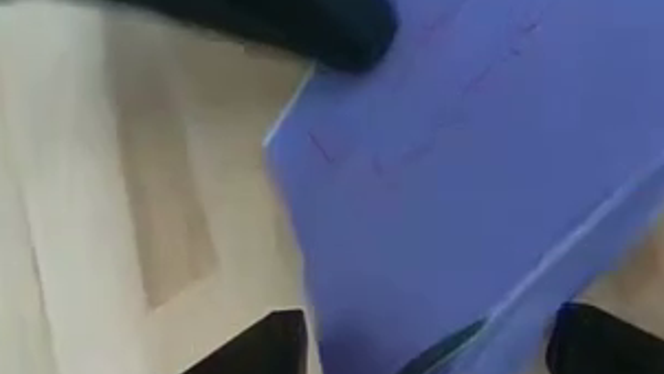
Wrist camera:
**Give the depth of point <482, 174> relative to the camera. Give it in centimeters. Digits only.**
10.0

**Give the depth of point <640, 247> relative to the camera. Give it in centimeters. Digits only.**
8.7

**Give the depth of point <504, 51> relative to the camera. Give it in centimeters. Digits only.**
9.8

